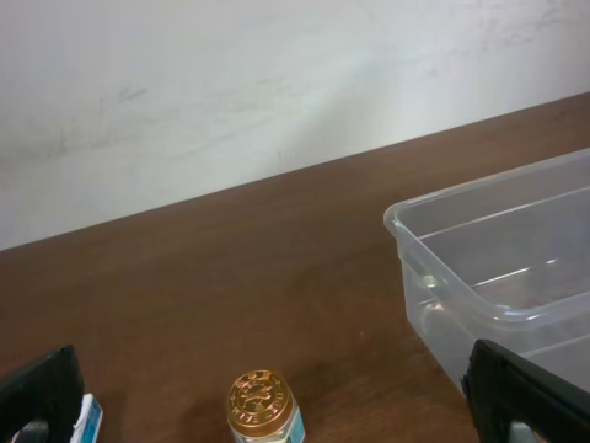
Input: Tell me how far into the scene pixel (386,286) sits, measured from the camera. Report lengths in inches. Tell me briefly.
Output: Seen from the camera, pixel (386,286) lies at a depth of 14.6 inches.
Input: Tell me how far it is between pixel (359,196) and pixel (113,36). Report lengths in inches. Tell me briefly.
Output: The straight-line distance between pixel (359,196) and pixel (113,36) is 14.8 inches.
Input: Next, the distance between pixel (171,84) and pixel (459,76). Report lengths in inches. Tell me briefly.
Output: The 3D distance between pixel (171,84) and pixel (459,76) comes to 17.6 inches.
